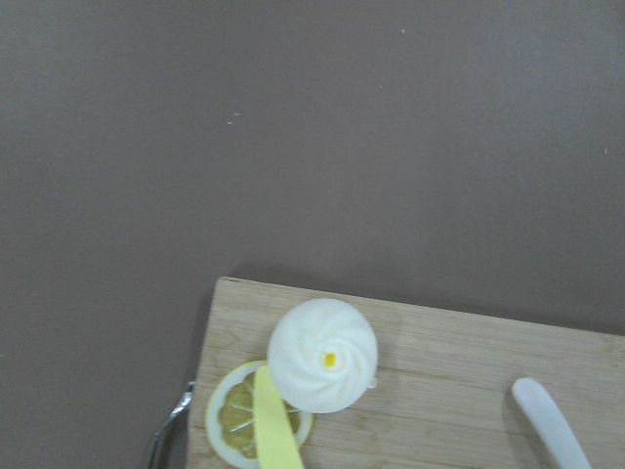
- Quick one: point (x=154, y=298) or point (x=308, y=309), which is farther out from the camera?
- Point (x=154, y=298).
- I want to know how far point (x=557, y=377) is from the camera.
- 272 millimeters.
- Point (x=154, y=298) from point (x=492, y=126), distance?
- 248 millimeters.
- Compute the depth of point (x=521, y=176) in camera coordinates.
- 303 millimeters.
